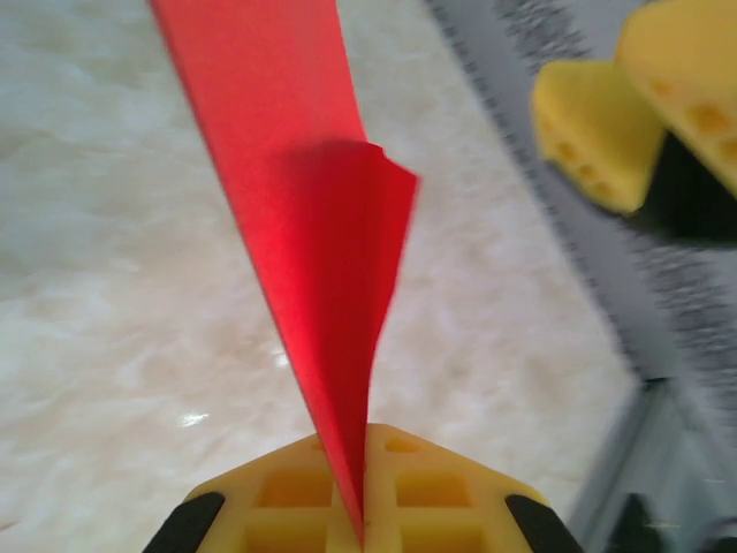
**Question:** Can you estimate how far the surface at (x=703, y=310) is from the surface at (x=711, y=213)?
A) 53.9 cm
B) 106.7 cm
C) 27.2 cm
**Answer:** A) 53.9 cm

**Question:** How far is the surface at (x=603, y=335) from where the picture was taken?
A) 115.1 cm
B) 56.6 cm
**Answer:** B) 56.6 cm

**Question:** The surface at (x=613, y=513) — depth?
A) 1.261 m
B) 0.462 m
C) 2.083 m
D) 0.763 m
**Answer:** B) 0.462 m

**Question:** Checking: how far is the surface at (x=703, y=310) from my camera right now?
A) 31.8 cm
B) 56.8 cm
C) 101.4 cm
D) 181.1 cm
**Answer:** B) 56.8 cm

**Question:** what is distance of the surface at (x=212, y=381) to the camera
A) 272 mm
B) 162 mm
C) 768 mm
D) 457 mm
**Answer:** A) 272 mm

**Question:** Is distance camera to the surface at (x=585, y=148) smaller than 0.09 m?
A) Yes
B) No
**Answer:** B) No

